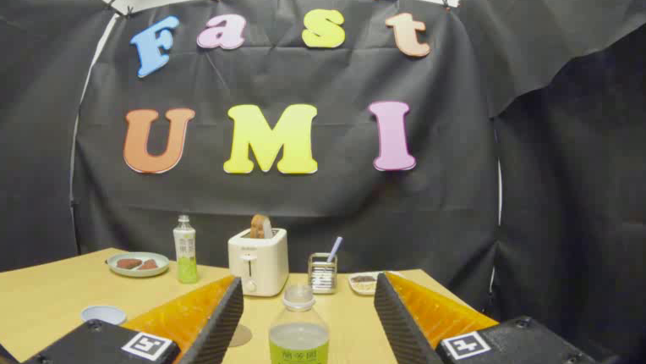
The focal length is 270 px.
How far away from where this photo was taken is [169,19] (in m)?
0.927

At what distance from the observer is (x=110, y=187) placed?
0.833 metres

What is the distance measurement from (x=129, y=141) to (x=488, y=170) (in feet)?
4.476

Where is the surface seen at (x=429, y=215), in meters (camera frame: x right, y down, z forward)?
(0.362, 0.133, 0.876)

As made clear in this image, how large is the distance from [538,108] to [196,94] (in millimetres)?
1204

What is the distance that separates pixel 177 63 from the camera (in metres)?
0.916

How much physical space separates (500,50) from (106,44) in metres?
1.810

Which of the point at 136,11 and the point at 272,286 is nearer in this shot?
the point at 272,286

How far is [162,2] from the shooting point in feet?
3.269

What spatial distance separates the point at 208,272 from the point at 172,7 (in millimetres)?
1413

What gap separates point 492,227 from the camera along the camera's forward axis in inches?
33.04

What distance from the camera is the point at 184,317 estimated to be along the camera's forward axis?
90mm

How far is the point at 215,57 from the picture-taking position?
0.929 metres

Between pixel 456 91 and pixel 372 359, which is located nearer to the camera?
pixel 372 359

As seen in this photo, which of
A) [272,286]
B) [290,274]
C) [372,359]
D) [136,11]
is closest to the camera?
[372,359]

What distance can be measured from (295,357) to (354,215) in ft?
2.337

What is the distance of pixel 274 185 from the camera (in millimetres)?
893

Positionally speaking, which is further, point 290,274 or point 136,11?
point 136,11

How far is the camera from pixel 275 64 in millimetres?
936

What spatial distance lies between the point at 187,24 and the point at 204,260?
1.172m

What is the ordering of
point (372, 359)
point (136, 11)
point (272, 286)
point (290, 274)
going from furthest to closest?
point (136, 11) > point (290, 274) > point (272, 286) > point (372, 359)

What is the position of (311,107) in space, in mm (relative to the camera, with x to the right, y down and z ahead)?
(-42, -297, 926)

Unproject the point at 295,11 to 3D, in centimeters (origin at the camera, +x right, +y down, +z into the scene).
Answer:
(-11.3, -85.2, 96.4)
